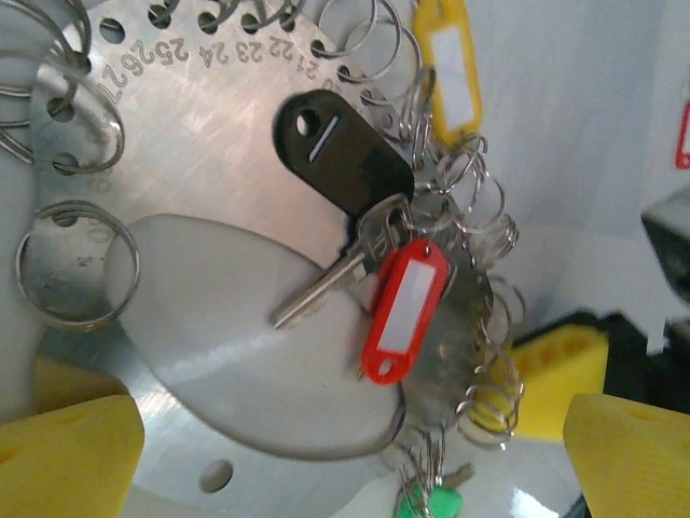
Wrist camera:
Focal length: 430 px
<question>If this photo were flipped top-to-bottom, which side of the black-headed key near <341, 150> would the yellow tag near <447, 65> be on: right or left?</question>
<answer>right</answer>
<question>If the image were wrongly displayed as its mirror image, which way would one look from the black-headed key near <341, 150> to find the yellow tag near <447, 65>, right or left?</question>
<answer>left</answer>
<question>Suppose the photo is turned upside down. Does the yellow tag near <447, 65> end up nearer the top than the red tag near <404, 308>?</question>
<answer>no</answer>
